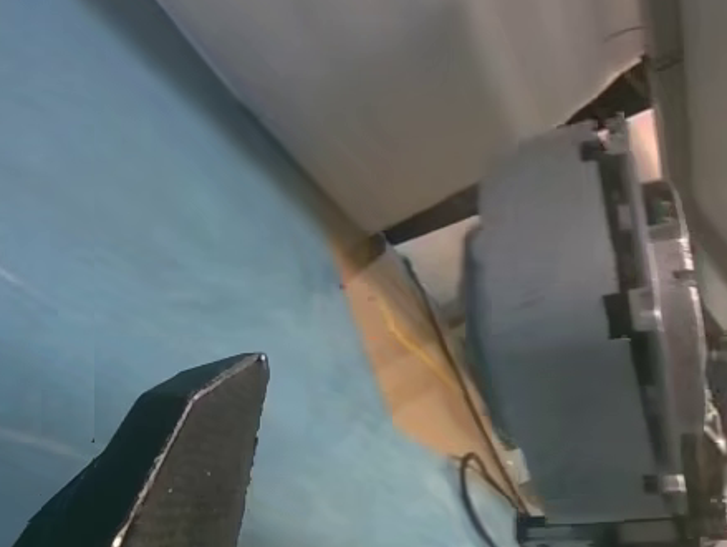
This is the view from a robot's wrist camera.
Which one's nearer, the point at 583,93 or the point at 95,161? Tell me briefly. Looks like the point at 95,161.
Which one's nearer, the point at 68,136 or the point at 10,138? Tell me briefly. Looks like the point at 10,138.
Which one's nearer, the point at 90,154 or the point at 42,247? Tell me briefly. Looks like the point at 42,247.
Compute the depth of the point at 158,468 in camera coordinates. (in centimetres) Roughly is fine. Answer in a sentence. The depth is 7 cm.
Find the real distance, not the image one, between the point at 158,468 and the point at 90,154. (in centimetres) Roughly is fine. Answer in a sentence. I get 30 cm.
